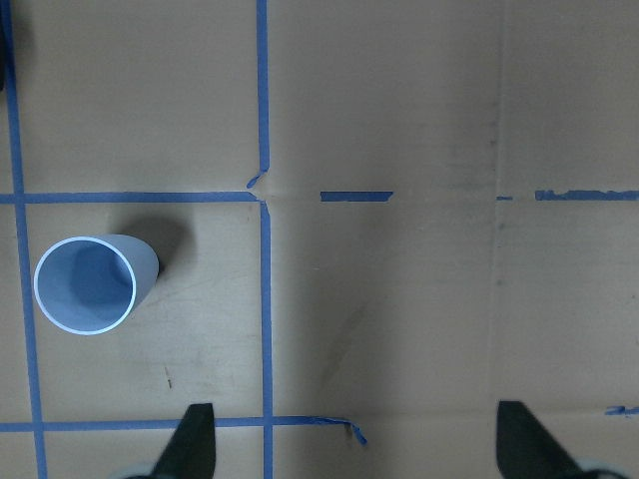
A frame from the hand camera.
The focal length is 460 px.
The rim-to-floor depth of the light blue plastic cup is 0.103 metres.
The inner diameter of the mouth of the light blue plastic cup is 0.073 metres.
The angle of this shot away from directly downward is 8°.
